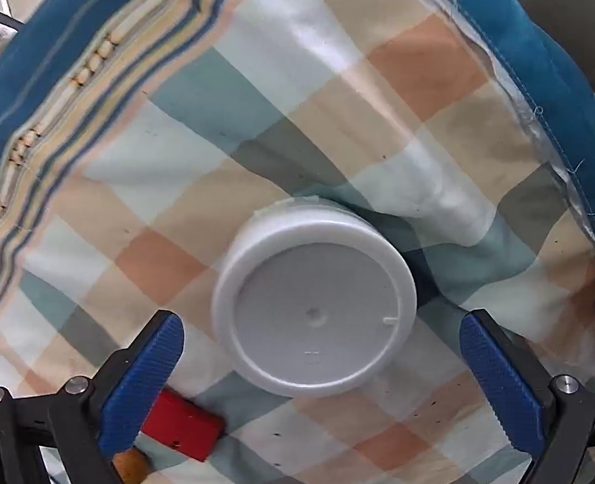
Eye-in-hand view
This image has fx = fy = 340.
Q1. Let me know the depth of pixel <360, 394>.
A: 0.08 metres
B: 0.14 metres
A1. B

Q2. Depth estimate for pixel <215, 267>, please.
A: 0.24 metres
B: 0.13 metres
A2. B

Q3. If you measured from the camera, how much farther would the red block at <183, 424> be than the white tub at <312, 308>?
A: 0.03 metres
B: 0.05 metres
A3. B

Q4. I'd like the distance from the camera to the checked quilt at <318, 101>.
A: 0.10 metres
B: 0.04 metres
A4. A

